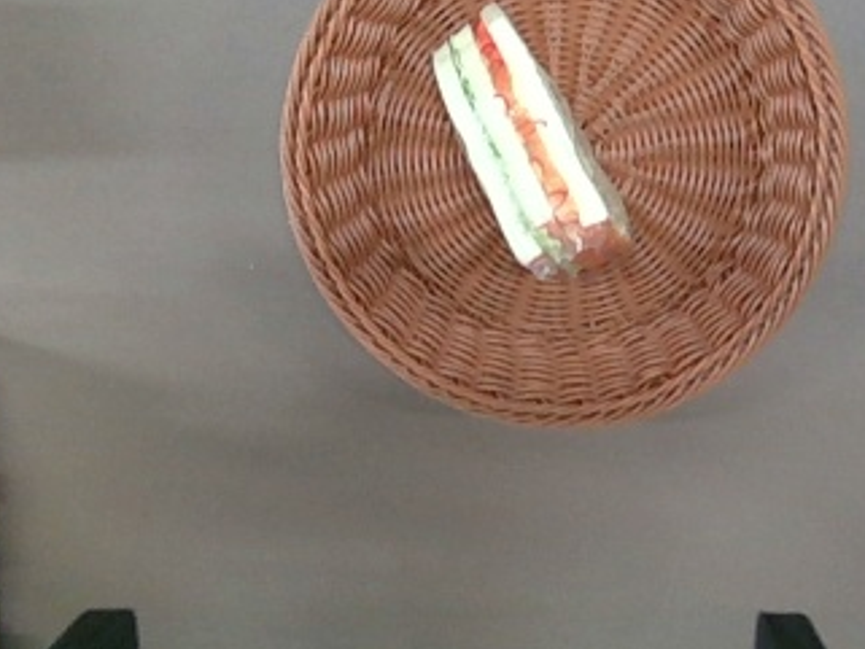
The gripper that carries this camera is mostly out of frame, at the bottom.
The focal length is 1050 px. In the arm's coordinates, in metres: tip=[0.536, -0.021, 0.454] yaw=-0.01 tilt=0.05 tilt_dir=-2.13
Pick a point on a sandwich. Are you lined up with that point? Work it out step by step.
Sandwich: pixel (526, 138)
Going straight down, the gripper lands at: (520, 262)
Gap right in the image ≈ 0.002 m
Gap up in the image ≈ 0.054 m
Image right, in the arm's axes = (cos(yaw), sin(yaw)) = (cos(-0.01), sin(-0.01)) = (1.000, -0.010)
Image up, in the arm's axes = (-sin(yaw), cos(yaw)) = (0.010, 1.000)
Move = gap right · image right + gap up · image up = 0.002 · (1.000, -0.010) + 0.054 · (0.010, 1.000) = (0.003, 0.054) m
New position = tip + move = (0.536, -0.021) + (0.003, 0.054) = (0.539, 0.033) m
Length of the move = √(0.003² + 0.054²) = 0.054 m
Lined up (within 0.02 m)? 0.054 ≥ 0.02, so no
